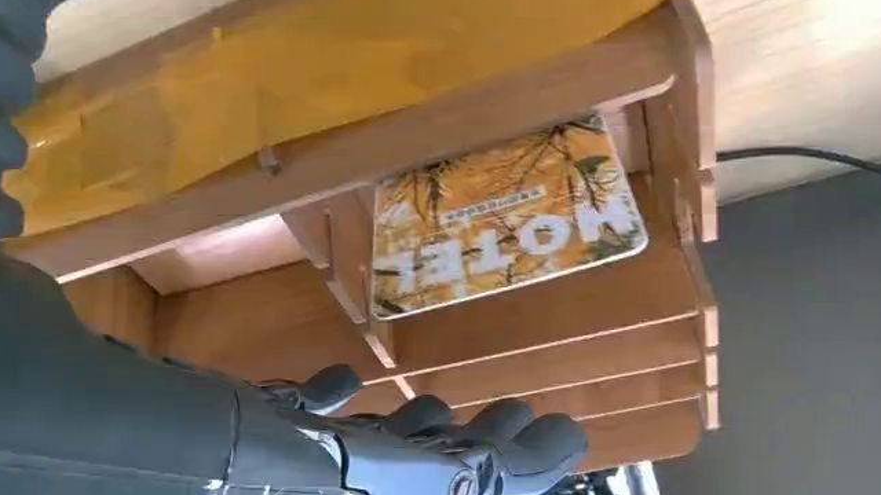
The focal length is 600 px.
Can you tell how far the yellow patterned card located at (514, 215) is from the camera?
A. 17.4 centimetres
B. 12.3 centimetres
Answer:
B
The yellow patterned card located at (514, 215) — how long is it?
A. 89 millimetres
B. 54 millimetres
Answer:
B
